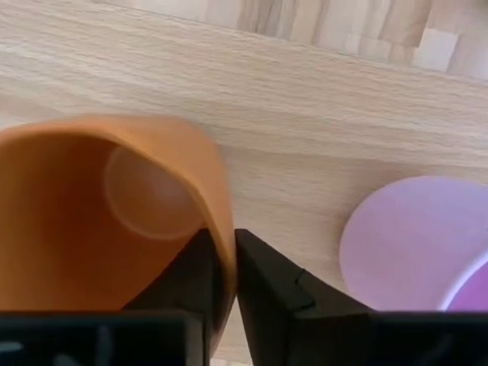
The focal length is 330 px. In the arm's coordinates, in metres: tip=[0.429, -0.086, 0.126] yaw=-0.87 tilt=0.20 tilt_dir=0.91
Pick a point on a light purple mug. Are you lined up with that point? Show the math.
Light purple mug: pixel (443, 255)
Spot straight below the gripper: (223, 195)
Offset right in the image ≈ 0.074 m
Offset up in the image ≈ -0.006 m
Image right, in the arm's axes = (cos(yaw), sin(yaw)) = (cos(-0.87), sin(-0.87)) = (0.645, -0.764)
Image up, in the arm's axes = (-sin(yaw), cos(yaw)) = (0.764, 0.645)
Move = offset right * image right + offset up * image up = 0.074 * (0.645, -0.764) + (-0.006) * (0.764, 0.645) = (0.043, -0.060) m
Goal = tip + move = (0.429, -0.086) + (0.043, -0.060) = (0.472, -0.146) m
Length of the move = sqrt(0.043^2 + (-0.060)^2) = 0.074 m
Lined up (within 0.02 m)? 0.074 >= 0.02, so no
